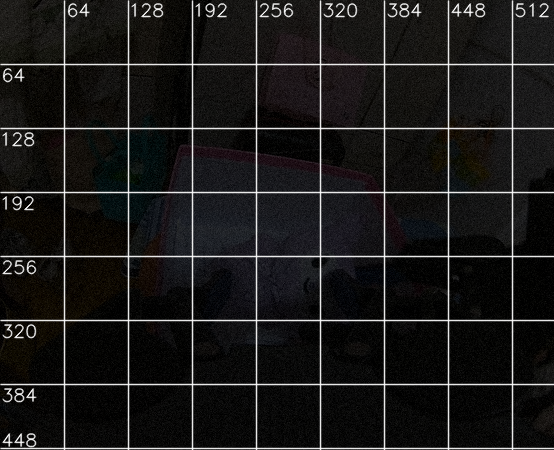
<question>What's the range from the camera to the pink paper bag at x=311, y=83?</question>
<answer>75.1 cm</answer>
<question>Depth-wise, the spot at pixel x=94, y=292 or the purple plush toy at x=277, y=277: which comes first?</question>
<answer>the purple plush toy at x=277, y=277</answer>
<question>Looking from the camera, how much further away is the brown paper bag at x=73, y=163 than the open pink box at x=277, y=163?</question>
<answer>39.0 cm</answer>
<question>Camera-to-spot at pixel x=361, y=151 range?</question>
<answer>117.0 cm</answer>
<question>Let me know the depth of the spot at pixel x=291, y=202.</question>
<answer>28.9 cm</answer>
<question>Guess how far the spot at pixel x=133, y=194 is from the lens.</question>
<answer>70.5 cm</answer>
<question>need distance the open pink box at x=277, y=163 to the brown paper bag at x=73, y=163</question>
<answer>79.1 cm</answer>
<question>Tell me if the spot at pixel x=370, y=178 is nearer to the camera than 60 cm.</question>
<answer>yes</answer>
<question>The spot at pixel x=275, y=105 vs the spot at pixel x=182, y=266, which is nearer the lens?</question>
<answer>the spot at pixel x=182, y=266</answer>
